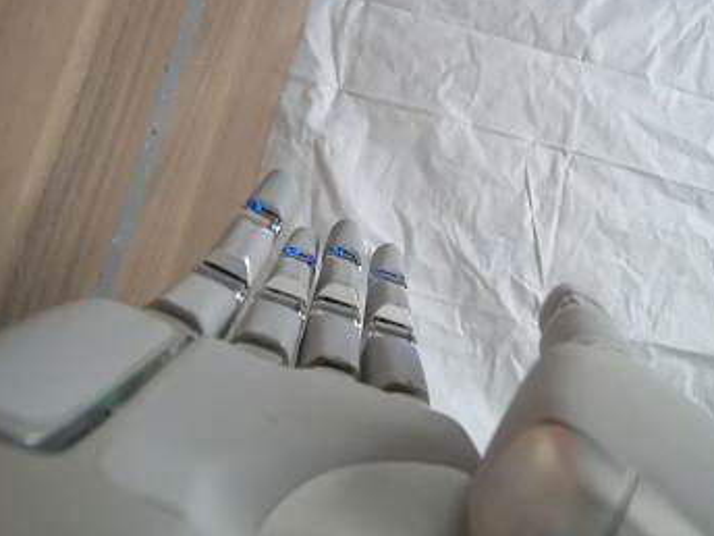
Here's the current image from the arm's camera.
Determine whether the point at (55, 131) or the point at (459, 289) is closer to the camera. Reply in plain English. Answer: Of the point at (55, 131) and the point at (459, 289), the shallower in depth is the point at (55, 131).
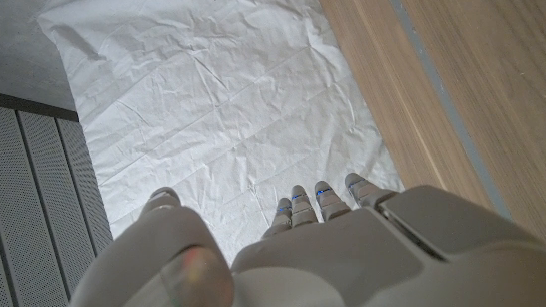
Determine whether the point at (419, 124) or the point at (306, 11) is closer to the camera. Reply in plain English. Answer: Of the point at (419, 124) and the point at (306, 11), the shallower in depth is the point at (419, 124).
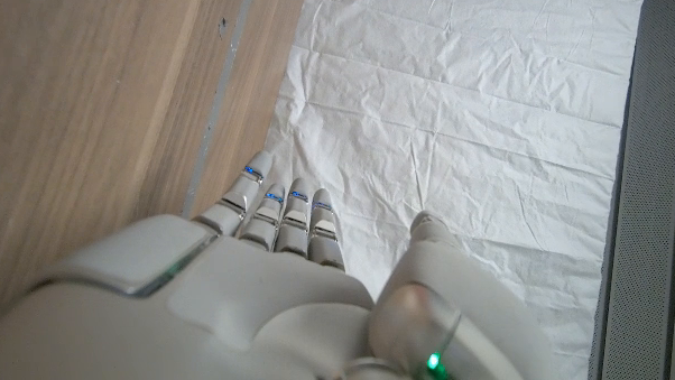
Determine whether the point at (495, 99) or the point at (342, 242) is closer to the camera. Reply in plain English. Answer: Of the point at (495, 99) and the point at (342, 242), the shallower in depth is the point at (342, 242).
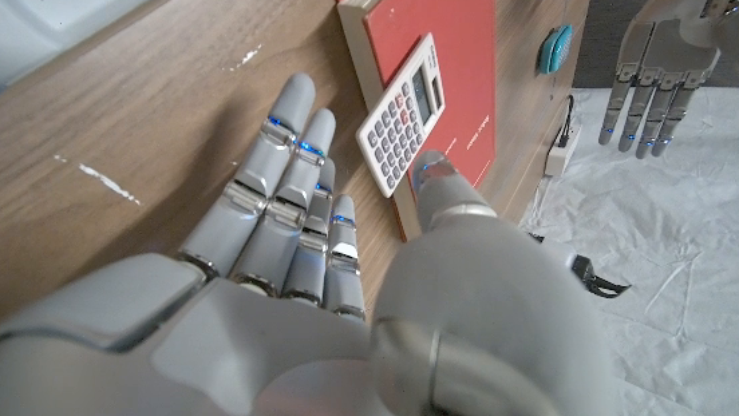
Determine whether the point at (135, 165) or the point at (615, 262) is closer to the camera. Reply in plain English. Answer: Of the point at (135, 165) and the point at (615, 262), the shallower in depth is the point at (135, 165).
